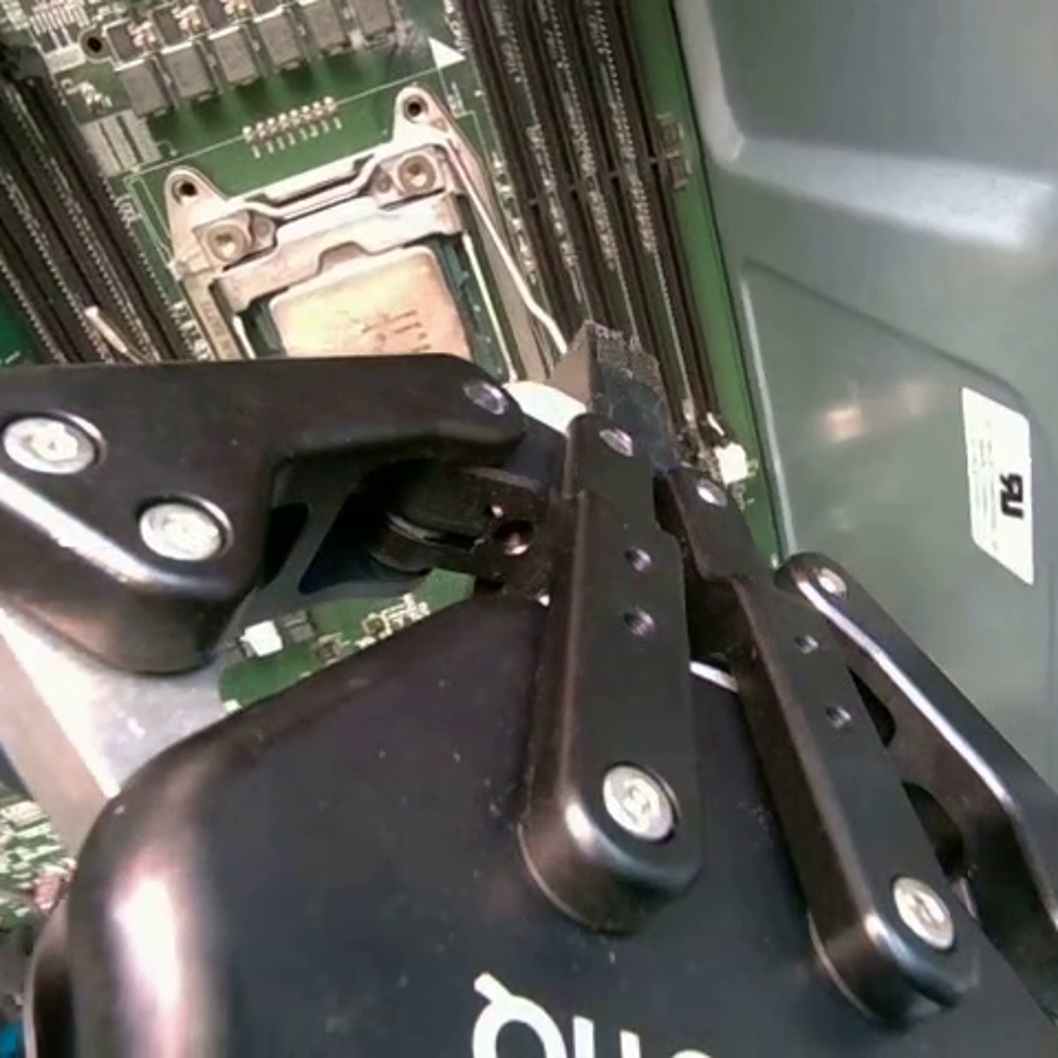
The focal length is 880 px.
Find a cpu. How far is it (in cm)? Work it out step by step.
Position in the image: (358, 305)
Endpoints: (272, 300), (455, 300)
Size in the image = 455 - 272 = 183 px
Actual size ≈ 4.4 cm
Depth = focal length * actual size / size in the image = 880 * 4.4 / 183 = 21.2 cm
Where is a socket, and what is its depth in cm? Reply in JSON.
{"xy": [217, 232], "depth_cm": 20.3}
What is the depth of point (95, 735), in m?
0.07
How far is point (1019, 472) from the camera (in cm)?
13.5
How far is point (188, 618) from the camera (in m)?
0.07
